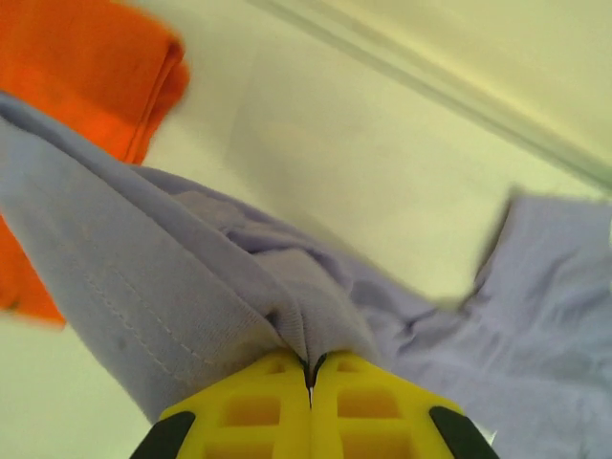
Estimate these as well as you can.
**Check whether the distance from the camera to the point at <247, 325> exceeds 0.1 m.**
no

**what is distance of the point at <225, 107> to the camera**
28.5 cm

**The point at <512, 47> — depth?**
30.5 cm

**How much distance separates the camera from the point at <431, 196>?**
33.6 cm

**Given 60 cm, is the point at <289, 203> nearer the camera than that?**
yes

